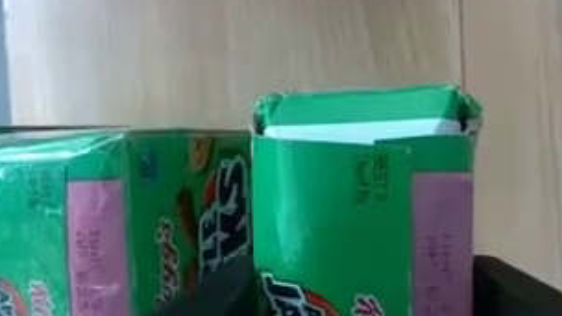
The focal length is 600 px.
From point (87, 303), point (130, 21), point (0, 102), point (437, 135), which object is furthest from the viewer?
point (0, 102)

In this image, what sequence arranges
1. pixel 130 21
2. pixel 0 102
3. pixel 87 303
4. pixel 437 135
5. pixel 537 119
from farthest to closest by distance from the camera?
1. pixel 0 102
2. pixel 537 119
3. pixel 130 21
4. pixel 87 303
5. pixel 437 135

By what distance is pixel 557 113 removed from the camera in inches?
12.76

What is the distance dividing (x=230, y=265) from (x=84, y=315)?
3.3cm

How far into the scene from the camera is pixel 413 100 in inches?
3.62

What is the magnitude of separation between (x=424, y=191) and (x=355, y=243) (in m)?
0.01

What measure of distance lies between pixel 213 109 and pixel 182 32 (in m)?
0.03

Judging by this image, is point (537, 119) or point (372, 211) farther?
point (537, 119)

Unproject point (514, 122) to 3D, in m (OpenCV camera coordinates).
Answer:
(0.133, -0.020, 0.333)

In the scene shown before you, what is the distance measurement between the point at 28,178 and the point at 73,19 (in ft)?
0.53

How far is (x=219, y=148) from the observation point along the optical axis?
147mm

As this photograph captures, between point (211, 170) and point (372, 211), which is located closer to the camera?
point (372, 211)

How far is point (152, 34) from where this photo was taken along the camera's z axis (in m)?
0.24

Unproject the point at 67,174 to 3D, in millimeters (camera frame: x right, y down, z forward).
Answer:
(-39, 3, 112)

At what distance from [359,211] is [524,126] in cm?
27.4

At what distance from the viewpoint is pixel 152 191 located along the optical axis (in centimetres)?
11.8

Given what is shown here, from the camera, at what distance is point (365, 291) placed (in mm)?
90

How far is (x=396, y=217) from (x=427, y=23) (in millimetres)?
134

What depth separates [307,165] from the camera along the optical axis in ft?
0.30

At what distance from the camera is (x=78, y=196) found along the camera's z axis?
0.11 meters

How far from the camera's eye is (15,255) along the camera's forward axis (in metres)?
0.12

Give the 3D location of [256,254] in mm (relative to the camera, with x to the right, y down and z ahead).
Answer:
(-4, 16, 98)

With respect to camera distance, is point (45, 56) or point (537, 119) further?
point (537, 119)
